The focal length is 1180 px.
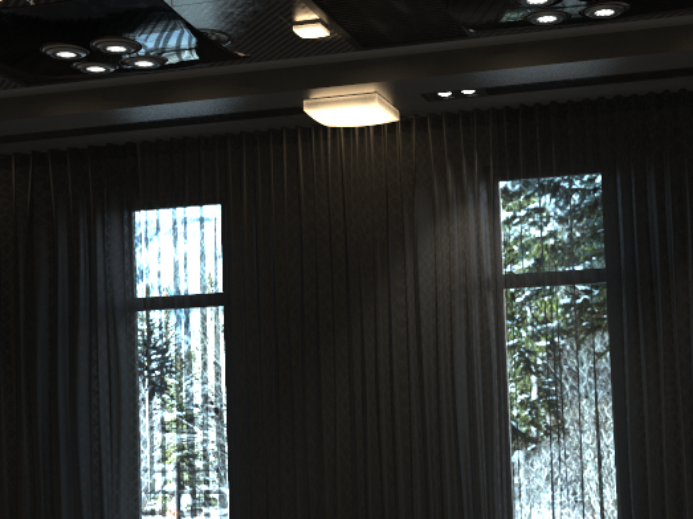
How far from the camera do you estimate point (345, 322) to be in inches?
320

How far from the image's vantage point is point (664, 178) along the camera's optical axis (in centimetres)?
747

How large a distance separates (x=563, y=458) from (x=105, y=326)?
3426 mm

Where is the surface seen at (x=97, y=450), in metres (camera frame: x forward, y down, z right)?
(8.47, 1.36, -1.75)

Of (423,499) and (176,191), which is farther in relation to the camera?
(176,191)

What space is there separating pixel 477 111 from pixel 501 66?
0.80 m

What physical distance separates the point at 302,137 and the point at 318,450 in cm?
216

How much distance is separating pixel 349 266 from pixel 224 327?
102 cm

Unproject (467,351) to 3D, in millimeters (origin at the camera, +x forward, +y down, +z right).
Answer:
(7821, 616, 807)

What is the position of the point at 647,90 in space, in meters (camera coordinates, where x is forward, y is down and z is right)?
(7.62, -1.11, 1.97)

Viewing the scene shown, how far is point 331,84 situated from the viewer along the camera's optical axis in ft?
24.4

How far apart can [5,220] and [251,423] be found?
246cm

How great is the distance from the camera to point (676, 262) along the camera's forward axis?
7.31 m

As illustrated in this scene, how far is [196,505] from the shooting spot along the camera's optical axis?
8.18 m

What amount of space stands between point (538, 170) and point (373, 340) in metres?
1.62

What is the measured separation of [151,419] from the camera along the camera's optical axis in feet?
27.4

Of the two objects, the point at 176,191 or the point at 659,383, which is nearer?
the point at 659,383

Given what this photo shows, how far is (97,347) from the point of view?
8.56 m

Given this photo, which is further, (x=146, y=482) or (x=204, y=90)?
(x=146, y=482)

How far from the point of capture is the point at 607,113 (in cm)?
764

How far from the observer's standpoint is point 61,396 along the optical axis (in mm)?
8640
